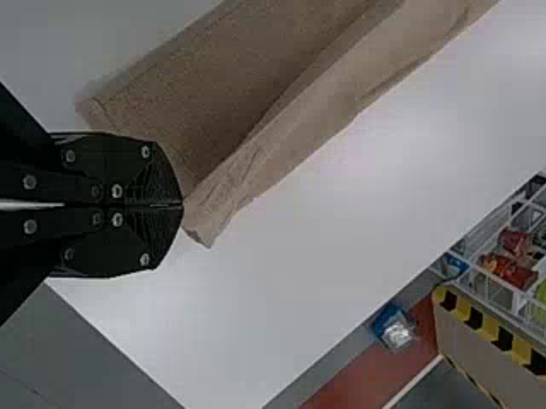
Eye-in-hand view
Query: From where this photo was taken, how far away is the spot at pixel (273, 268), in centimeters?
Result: 44.7 centimeters
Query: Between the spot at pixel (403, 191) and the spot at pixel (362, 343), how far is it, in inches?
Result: 75.3 inches
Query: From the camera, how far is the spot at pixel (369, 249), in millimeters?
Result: 527 millimeters
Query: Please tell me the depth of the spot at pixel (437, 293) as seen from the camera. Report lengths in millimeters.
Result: 2347 millimeters
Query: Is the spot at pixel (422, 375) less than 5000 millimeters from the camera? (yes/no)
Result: yes
